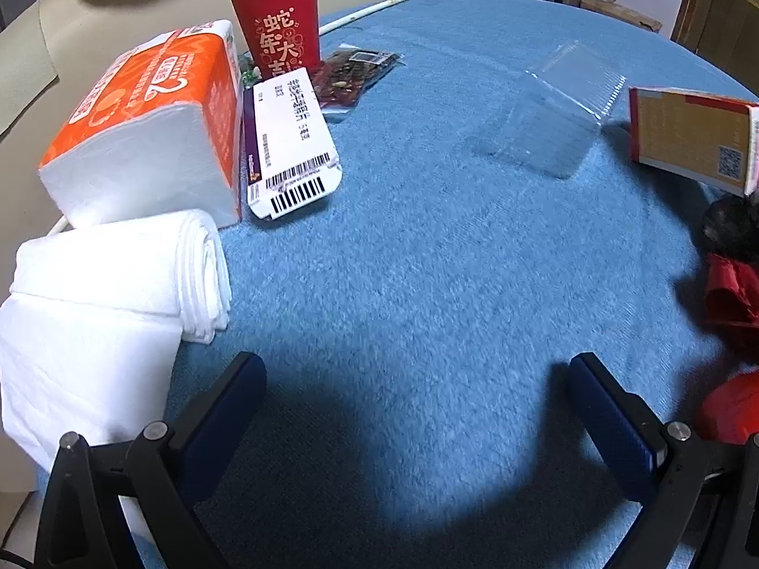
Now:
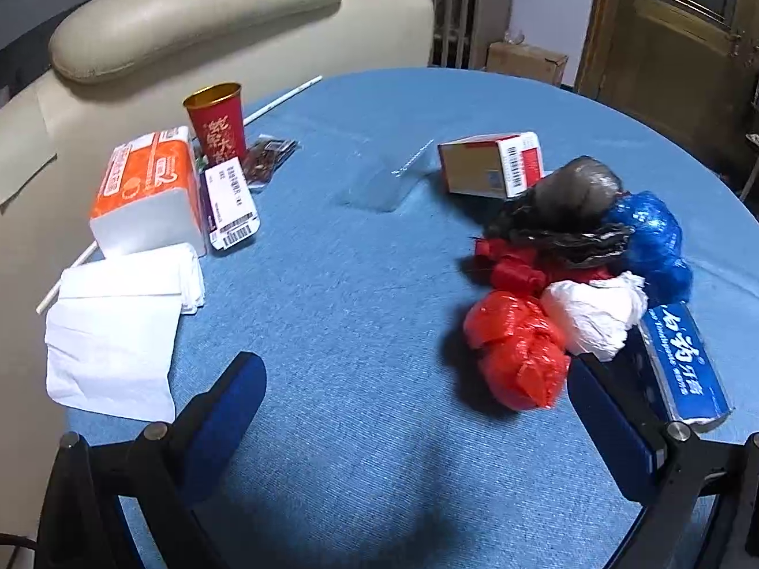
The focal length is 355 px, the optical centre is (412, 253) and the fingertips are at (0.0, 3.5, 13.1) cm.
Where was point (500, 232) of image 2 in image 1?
[724, 245]
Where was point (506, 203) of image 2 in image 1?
[726, 199]
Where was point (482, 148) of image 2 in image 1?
[720, 109]
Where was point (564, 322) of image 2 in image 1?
out of view
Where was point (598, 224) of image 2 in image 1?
out of view
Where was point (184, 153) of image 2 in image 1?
[216, 51]
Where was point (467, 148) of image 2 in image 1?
[690, 103]
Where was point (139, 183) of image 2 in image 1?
[122, 98]
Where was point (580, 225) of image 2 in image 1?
out of view
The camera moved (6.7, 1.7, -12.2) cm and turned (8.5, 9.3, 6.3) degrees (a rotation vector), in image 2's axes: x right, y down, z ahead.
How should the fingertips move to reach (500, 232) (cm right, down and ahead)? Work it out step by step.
In image 1: (724, 245)
Lens distortion: too large to triangulate
Depth ≈ 25.7 cm
Right of the camera ≈ 6.5 cm
Down from the camera ≈ -1.6 cm
From the fingertips = (right, down, depth) - fingertips = (6.5, -1.6, 25.7) - (0.0, 3.5, 13.1) = (6.5, -5.1, 12.6) cm
Between the fingers? no
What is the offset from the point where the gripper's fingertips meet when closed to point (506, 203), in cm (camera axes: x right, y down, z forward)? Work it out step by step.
In image 1: (726, 199)
Lens distortion: too large to triangulate
Depth ≈ 27.0 cm
Right of the camera ≈ 7.4 cm
Down from the camera ≈ -3.9 cm
From the fingertips = (right, down, depth) - fingertips = (7.4, -3.9, 27.0) - (0.0, 3.5, 13.1) = (7.4, -7.4, 13.9) cm
Between the fingers? no
